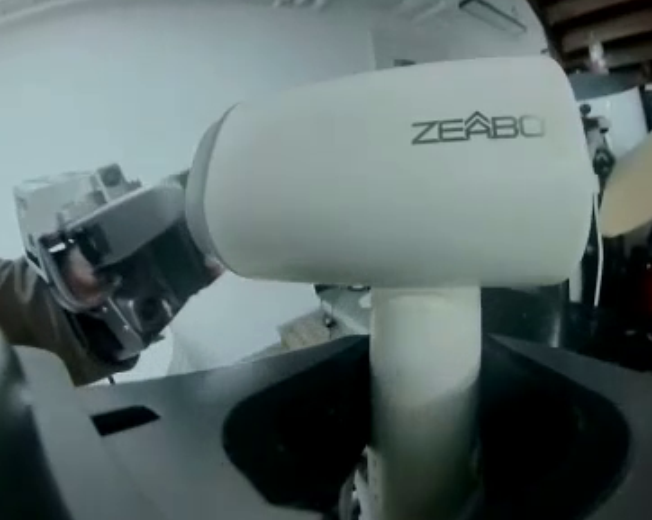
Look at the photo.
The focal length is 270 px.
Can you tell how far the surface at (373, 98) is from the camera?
0.065 meters

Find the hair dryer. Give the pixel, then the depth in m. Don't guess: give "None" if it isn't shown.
(388, 175), 0.063 meters

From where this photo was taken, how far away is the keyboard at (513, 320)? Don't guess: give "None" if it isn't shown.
None

